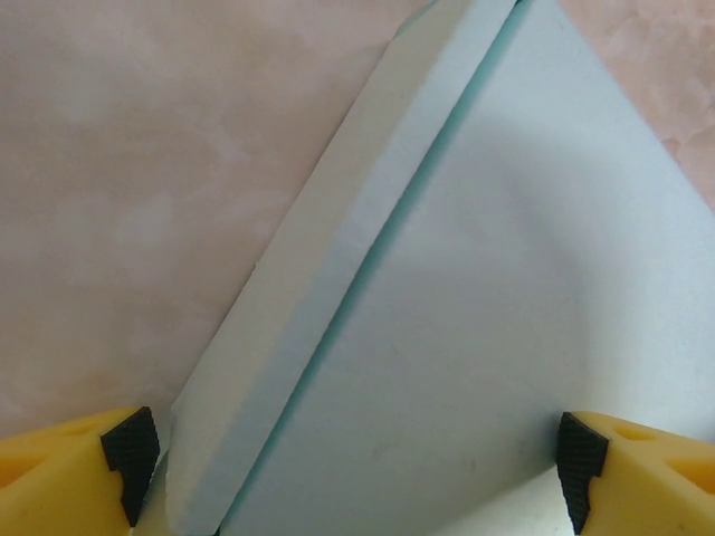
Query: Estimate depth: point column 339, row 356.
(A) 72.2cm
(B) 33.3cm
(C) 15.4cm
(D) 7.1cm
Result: (D) 7.1cm
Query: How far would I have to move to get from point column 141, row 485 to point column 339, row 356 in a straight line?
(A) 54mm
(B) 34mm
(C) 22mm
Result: (A) 54mm
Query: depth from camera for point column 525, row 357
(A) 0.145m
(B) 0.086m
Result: (B) 0.086m
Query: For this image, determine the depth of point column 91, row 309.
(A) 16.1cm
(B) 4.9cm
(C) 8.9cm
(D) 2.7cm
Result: (C) 8.9cm
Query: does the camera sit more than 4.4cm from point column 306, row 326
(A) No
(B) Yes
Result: (B) Yes
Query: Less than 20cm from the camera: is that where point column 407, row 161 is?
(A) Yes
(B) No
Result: (A) Yes
